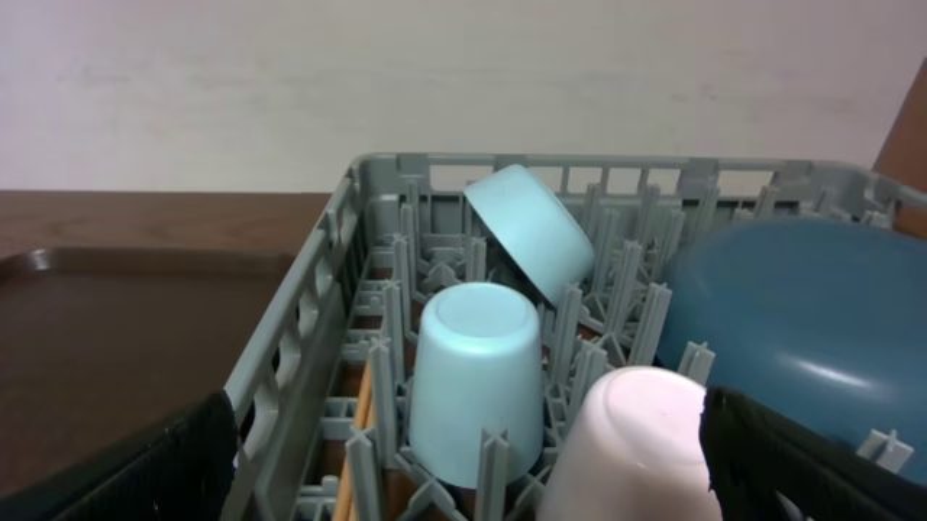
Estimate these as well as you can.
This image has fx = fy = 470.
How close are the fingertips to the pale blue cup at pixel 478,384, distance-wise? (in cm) 11.5
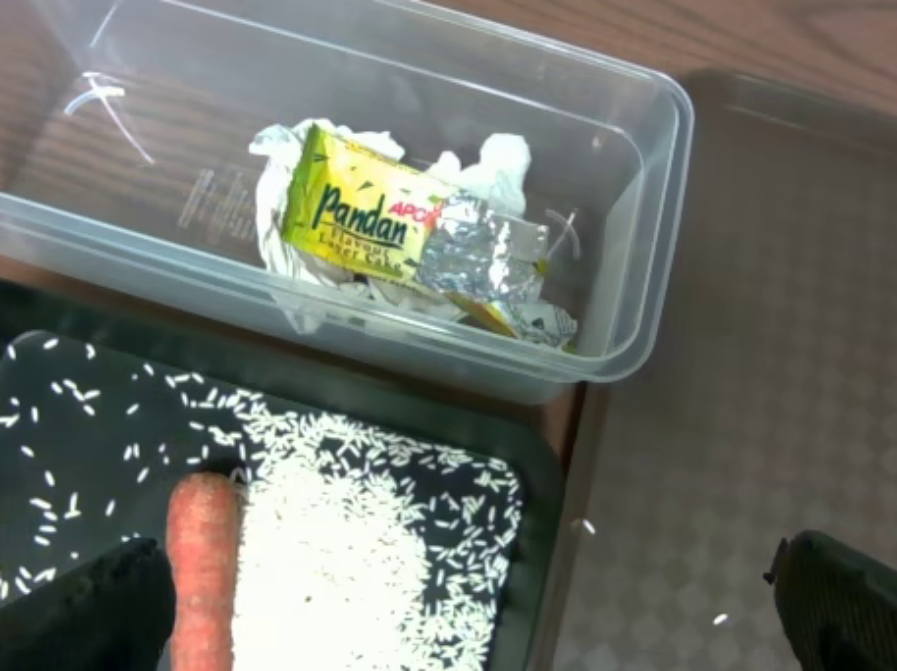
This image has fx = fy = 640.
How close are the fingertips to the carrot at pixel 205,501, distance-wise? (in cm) 19.3
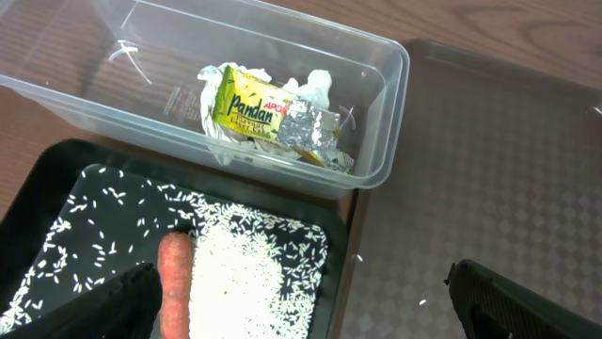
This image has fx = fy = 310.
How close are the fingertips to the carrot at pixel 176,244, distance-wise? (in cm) 19.4
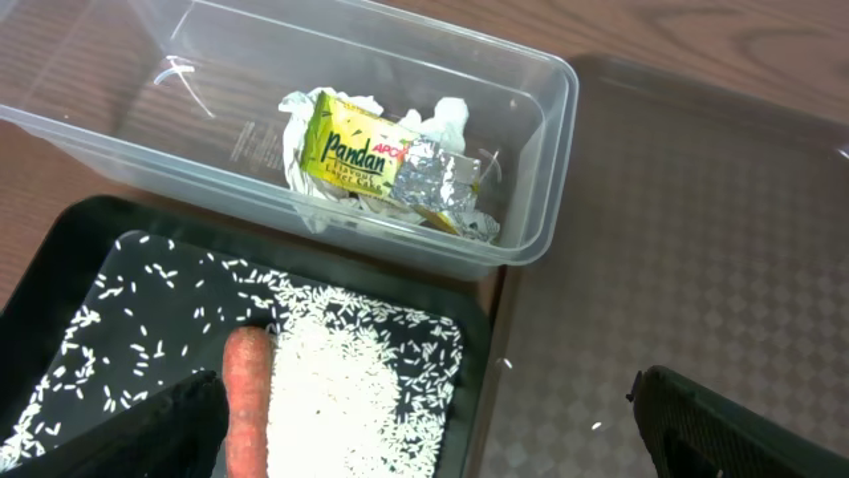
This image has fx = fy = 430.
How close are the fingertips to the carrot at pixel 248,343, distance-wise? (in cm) 19.4
